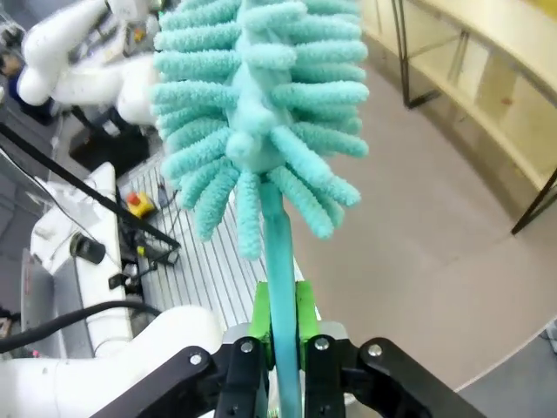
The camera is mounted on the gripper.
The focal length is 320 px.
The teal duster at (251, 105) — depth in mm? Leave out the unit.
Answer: 88
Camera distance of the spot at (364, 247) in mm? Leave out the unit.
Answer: 613
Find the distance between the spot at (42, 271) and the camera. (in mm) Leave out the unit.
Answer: 889
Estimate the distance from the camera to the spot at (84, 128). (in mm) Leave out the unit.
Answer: 2107
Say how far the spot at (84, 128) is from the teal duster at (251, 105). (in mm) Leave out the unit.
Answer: 2612
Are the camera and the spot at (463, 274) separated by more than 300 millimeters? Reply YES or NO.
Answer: YES.
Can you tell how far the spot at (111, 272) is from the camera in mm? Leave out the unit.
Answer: 881
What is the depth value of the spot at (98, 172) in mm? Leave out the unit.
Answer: 1134
